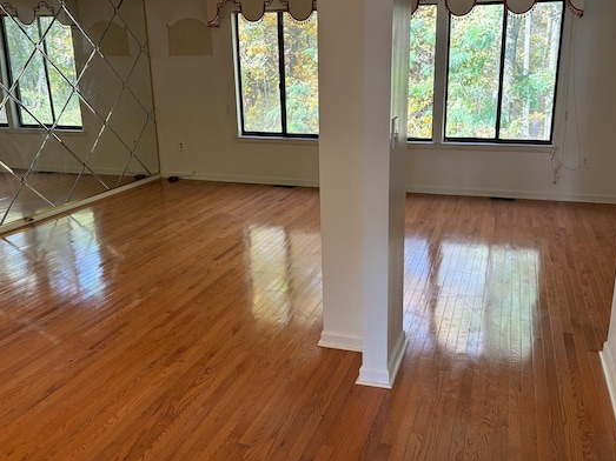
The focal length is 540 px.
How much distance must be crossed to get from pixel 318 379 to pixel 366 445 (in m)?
0.51

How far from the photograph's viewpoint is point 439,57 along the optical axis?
5.81m

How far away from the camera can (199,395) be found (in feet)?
8.23

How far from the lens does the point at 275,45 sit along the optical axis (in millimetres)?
6356

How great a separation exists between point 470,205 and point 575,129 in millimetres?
1345

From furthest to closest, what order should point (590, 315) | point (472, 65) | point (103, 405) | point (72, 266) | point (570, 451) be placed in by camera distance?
point (472, 65) → point (72, 266) → point (590, 315) → point (103, 405) → point (570, 451)

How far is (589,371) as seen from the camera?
2593 mm

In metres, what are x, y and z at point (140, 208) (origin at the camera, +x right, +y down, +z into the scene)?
(-1.75, -0.23, 5.73)

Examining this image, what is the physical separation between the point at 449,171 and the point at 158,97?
375 cm

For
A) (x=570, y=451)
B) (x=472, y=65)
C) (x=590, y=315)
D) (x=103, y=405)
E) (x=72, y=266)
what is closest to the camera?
(x=570, y=451)

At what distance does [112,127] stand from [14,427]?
4.60m

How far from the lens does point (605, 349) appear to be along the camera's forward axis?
266 centimetres

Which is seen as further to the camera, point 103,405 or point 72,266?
point 72,266

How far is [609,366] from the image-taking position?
99.4 inches

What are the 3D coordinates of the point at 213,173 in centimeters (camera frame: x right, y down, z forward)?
(-121, -74, 700)

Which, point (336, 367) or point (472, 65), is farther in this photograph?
point (472, 65)

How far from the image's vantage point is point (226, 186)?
672 centimetres

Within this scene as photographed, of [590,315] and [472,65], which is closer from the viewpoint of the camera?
[590,315]

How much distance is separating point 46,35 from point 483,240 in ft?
15.0

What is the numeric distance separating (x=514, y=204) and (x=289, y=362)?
384 centimetres

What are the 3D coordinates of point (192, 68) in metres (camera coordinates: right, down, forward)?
(-1.42, -2.00, 6.67)

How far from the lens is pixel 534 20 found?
5429 mm

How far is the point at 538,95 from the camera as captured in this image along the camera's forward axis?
5.63 meters
